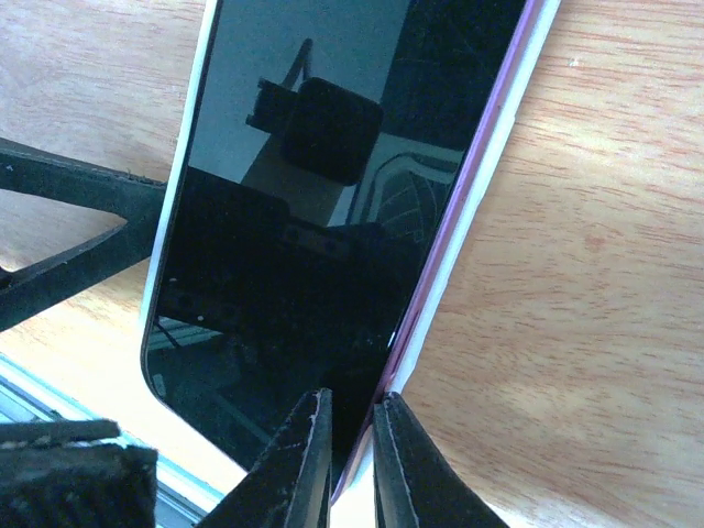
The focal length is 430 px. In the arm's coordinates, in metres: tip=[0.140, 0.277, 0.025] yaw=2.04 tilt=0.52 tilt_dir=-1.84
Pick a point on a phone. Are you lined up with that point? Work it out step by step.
Phone: at (345, 127)
Spot straight below the gripper: (356, 408)
Offset right in the picture ~ -0.002 m
Offset up in the picture ~ 0.063 m
Picture right, in the arm's axes = (cos(yaw), sin(yaw)) = (cos(2.04), sin(2.04)) = (-0.452, 0.892)
Picture up, in the arm's axes = (-sin(yaw), cos(yaw)) = (-0.892, -0.452)
Move = offset right * picture right + offset up * picture up = -0.002 * (-0.452, 0.892) + 0.063 * (-0.892, -0.452) = (-0.055, -0.030) m
New position = tip + move = (0.140, 0.277) + (-0.055, -0.030) = (0.085, 0.247) m
Distance to move = sqrt((-0.055)**2 + (-0.030)**2) = 0.063 m
Lined up (within 0.02 m)? 0.063 >= 0.02, so no
